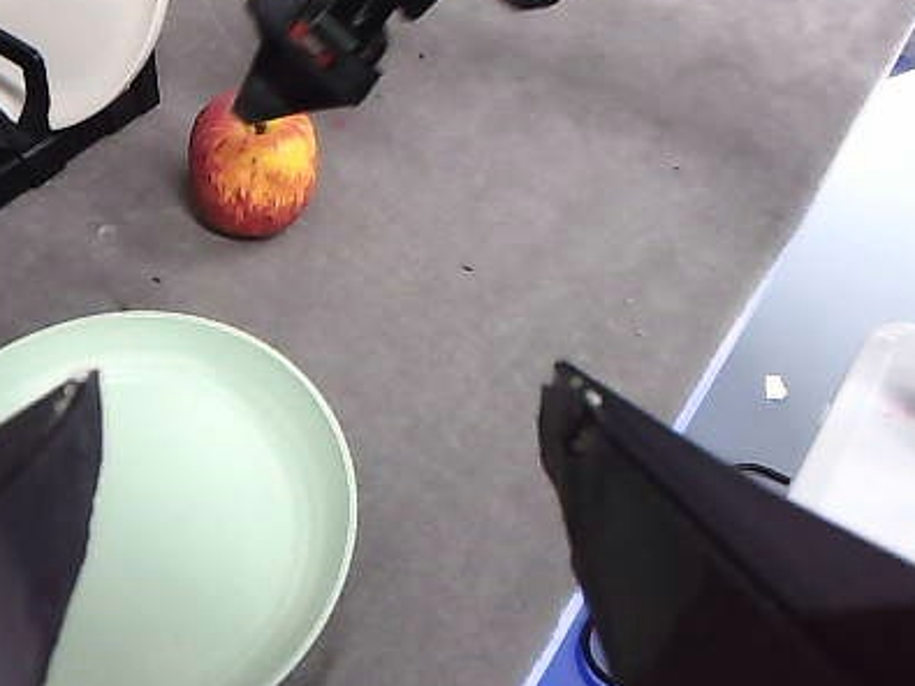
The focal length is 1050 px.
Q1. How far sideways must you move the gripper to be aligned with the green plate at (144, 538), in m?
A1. 0.075 meters to the left.

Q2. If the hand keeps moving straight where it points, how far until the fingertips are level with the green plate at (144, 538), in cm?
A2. Roughly 24.8 centimeters.

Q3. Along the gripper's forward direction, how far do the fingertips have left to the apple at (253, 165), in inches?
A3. Roughly 15.3 inches.

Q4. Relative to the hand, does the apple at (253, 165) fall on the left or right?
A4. Left.

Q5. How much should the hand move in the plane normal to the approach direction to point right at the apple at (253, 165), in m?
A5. 0.036 meters to the left, 0.103 meters down.

